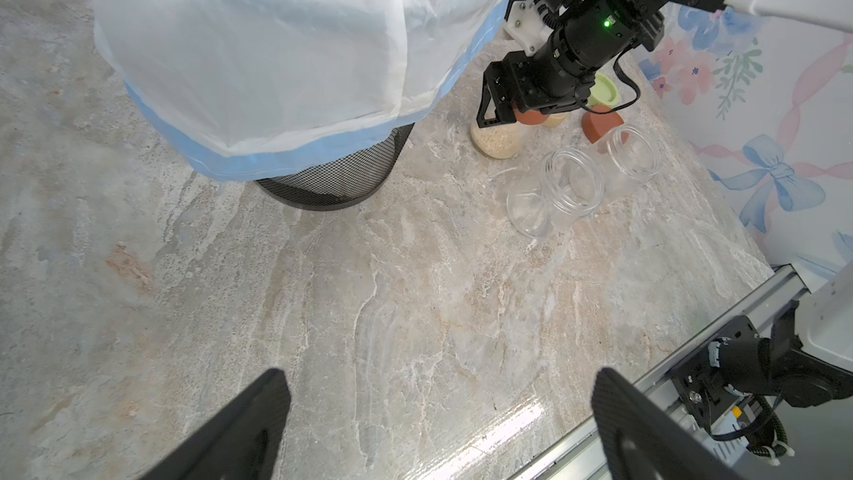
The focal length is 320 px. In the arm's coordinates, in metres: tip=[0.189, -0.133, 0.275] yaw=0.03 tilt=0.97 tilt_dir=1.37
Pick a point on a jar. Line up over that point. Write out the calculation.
Jar: at (569, 166)
Going straight down, the gripper lands at: (358, 374)
Error right in the picture ≈ 0.224 m
Error up in the picture ≈ 0.213 m
Picture right, in the arm's axes = (cos(yaw), sin(yaw)) = (cos(0.03), sin(0.03)) = (1.000, 0.030)
Picture up, in the arm's axes = (-sin(yaw), cos(yaw)) = (-0.030, 1.000)
Move = error right × picture right + error up × picture up = 0.224 × (1.000, 0.030) + 0.213 × (-0.030, 1.000) = (0.218, 0.220) m
New position = tip + move = (0.189, -0.133) + (0.218, 0.220) = (0.407, 0.087) m
Distance to move = √(0.218² + 0.220²) = 0.310 m
Already lined up (within 0.02 m)? 0.310 ≥ 0.02, so no
